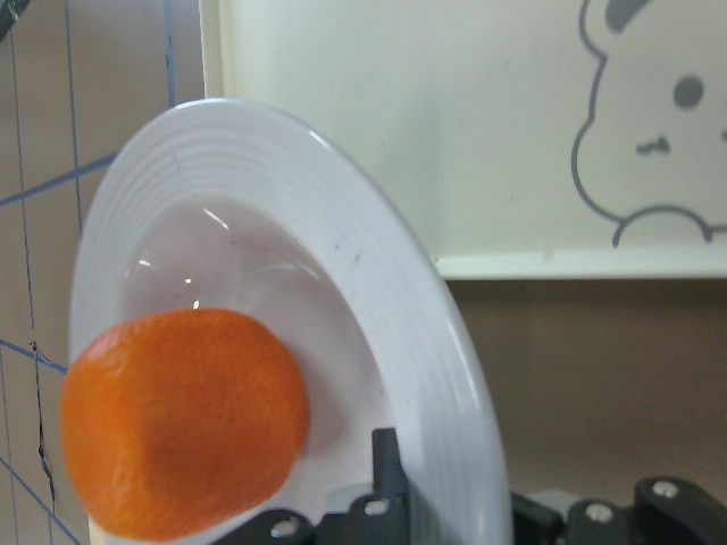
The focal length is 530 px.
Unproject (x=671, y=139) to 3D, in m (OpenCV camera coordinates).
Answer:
(0.104, -0.045, 0.180)

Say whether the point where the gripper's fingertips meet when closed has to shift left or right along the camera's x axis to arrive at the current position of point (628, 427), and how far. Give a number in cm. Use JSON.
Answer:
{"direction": "right", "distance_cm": 8.7}

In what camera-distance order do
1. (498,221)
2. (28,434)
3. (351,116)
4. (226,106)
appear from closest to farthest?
(226,106) < (498,221) < (351,116) < (28,434)

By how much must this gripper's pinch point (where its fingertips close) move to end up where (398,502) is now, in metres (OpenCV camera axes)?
(-0.005, -0.012, -0.052)

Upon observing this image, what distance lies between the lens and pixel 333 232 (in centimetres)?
12.6

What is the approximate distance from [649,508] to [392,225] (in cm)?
7.7

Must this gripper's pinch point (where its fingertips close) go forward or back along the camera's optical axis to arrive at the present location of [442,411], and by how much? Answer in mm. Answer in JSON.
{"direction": "back", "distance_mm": 51}

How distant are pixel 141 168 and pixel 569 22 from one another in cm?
17.1

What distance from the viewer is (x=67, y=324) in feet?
2.16

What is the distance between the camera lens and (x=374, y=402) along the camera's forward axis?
0.17 m

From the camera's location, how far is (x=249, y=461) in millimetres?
168

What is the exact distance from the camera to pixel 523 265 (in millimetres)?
221

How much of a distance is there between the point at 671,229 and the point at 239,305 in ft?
0.52

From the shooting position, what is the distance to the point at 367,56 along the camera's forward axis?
0.908 feet

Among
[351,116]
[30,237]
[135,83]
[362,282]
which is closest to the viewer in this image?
[362,282]

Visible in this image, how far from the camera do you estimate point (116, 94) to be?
51.2 cm

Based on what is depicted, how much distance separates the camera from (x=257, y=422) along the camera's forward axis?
0.17 m

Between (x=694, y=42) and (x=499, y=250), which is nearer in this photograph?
(x=694, y=42)

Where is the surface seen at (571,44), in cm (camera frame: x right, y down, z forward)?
(7.8, -8.6, 20.2)

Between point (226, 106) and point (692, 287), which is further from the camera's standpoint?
point (692, 287)

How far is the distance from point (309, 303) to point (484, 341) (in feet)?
0.31

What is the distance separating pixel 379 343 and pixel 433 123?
0.16 meters

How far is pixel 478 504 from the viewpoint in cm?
11.0

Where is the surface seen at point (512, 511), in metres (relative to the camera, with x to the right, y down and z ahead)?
(0.030, 0.051, 0.111)

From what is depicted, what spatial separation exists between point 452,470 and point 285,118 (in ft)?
0.31

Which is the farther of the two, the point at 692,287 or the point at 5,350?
the point at 5,350

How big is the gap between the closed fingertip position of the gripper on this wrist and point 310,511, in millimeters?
57
